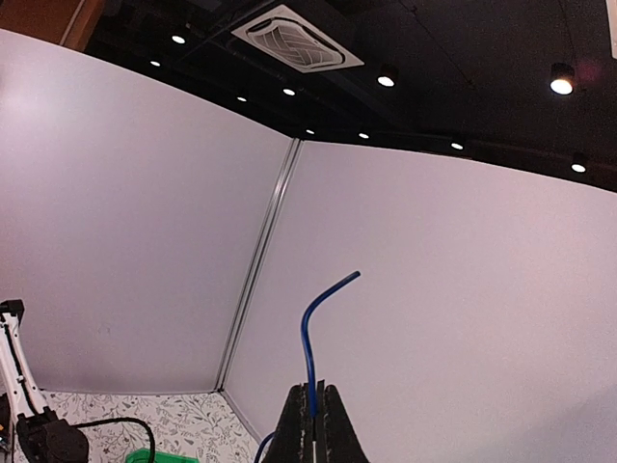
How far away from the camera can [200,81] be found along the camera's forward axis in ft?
13.75

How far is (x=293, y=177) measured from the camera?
1054 mm

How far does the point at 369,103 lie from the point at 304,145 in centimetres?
327.3

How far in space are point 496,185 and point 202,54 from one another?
13.673 ft

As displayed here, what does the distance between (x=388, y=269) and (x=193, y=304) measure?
2.072 feet

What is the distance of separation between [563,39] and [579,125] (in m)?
1.13

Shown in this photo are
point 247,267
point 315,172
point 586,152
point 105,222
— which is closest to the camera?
point 105,222

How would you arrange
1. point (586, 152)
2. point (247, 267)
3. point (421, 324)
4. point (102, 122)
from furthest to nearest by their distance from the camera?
point (586, 152) > point (247, 267) > point (102, 122) > point (421, 324)

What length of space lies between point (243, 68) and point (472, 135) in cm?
305.5

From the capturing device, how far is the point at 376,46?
3.29 metres

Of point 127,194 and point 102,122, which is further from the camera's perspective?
point 127,194

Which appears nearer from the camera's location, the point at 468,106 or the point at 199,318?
the point at 199,318

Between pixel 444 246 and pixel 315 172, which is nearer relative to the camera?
pixel 444 246

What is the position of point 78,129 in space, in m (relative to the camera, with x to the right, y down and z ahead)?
(-0.589, -0.253, 0.668)

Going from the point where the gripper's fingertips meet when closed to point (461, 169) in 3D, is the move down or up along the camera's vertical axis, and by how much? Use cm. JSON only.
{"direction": "up", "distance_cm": 17.8}

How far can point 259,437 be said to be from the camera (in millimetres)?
878

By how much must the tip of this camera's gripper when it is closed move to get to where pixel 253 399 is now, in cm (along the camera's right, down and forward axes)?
(-18.9, 50.9, 88.2)

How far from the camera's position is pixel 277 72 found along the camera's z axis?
376.8cm

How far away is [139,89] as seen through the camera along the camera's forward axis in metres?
0.74

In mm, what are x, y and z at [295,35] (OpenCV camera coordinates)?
(-123, -1653, 2473)

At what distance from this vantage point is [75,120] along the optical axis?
2.152 ft

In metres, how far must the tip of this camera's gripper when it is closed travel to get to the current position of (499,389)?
0.56

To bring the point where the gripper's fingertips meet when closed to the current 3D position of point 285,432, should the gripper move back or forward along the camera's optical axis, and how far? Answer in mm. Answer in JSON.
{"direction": "back", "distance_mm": 27}

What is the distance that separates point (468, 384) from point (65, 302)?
101.5 cm

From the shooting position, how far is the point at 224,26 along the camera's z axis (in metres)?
2.79

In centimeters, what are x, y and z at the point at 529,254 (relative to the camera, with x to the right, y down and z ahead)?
(39.3, 4.4, 49.7)

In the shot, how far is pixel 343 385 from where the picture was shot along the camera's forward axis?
0.73 m
